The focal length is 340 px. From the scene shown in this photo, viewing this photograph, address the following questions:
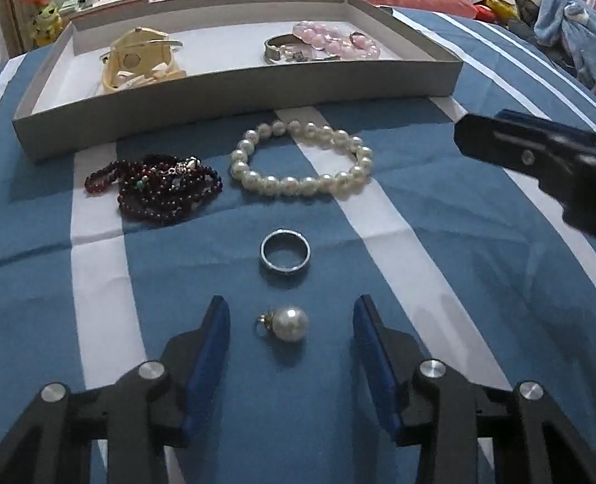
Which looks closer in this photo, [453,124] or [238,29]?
[453,124]

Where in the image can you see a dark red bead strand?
[160, 187]

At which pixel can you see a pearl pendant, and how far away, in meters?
(286, 324), 0.120 meters

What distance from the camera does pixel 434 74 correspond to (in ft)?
0.746

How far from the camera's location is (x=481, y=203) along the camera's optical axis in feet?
0.591

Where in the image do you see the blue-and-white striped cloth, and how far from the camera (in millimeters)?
(15, 304), 115 millimeters

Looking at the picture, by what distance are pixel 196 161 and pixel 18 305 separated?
11.6 centimetres

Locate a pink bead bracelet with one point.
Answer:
(339, 39)

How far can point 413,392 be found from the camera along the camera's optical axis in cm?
7.5

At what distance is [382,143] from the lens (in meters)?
0.202

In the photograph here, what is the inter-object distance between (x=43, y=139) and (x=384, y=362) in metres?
0.209

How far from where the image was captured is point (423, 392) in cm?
7.5

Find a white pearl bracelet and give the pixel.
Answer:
[303,162]

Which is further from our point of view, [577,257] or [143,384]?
[577,257]

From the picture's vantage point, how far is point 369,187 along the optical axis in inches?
6.99

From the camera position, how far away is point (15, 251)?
0.428ft

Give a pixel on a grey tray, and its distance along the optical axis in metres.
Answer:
(239, 103), 0.196 metres

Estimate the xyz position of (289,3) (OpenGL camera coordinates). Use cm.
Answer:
(-0.9, 27.2, -32.3)

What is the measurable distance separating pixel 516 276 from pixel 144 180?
0.195 metres

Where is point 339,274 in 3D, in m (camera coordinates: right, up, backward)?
(0.017, -0.014, -0.145)

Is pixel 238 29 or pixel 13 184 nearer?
pixel 13 184

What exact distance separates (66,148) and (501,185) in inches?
10.86

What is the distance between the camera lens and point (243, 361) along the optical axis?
11.9 cm
